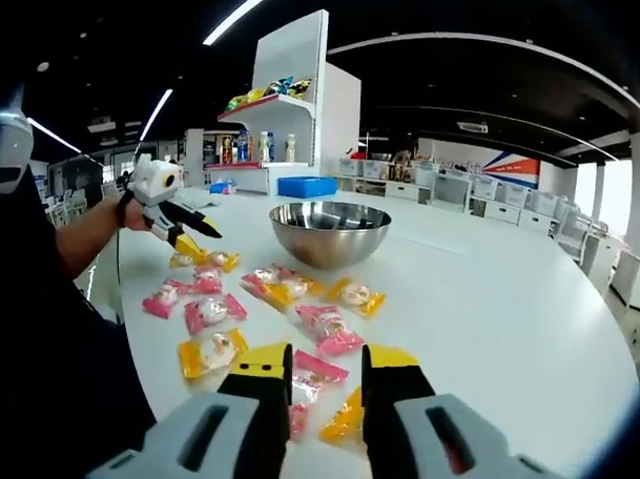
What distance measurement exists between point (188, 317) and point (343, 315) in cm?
18.5

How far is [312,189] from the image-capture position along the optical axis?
3.419 ft

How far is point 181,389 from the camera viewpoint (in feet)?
0.437

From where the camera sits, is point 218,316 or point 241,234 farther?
point 241,234

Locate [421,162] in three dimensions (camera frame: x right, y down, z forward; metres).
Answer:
(1.085, -0.827, 2.094)

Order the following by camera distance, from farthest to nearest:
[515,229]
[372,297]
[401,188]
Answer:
[401,188], [515,229], [372,297]

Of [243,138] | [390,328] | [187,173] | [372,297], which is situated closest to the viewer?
[390,328]

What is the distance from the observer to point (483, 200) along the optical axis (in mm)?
1767

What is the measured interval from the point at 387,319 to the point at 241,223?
509mm

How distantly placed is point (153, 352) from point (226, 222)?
0.504 metres

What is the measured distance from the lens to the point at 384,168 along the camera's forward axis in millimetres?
2505

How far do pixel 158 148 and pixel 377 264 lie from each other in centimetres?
717.0

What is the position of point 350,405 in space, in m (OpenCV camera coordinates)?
(0.023, 0.129, 0.135)

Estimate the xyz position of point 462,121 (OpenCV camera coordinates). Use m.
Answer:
(3.940, -3.290, 4.569)

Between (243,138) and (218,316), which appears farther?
(243,138)

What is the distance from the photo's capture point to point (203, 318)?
0.213 metres

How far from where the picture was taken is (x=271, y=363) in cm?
7.7

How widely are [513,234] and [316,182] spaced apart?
91.7cm

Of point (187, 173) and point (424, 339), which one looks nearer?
point (424, 339)

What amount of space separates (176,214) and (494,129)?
7.119m

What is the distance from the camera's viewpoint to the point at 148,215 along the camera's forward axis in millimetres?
283

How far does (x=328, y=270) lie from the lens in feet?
1.191

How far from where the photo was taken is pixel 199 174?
651.4 cm
